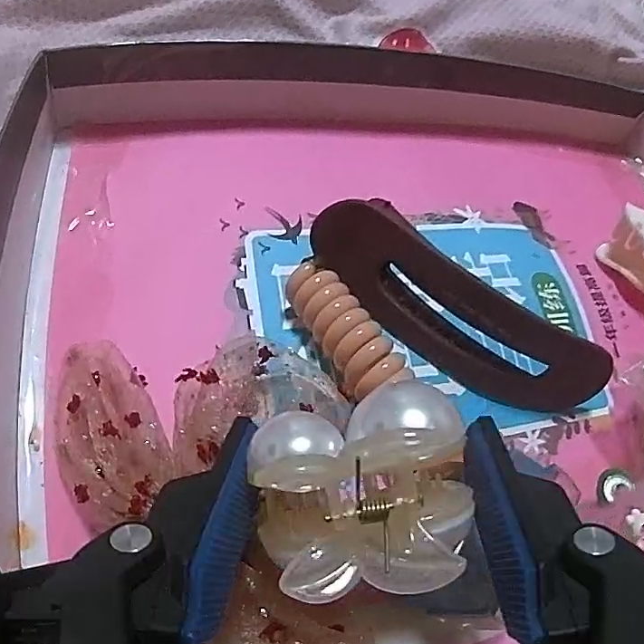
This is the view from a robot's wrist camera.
[request] If a crop mistakenly cut the dark maroon clip seen at column 451, row 303 out of the photo, which half was removed, left or right?
[reply] right
[request] Hooking the dark maroon clip seen at column 451, row 303 and towing it rightward across the picture would take it which way, away from the centre or toward the centre?
[reply] away from the centre
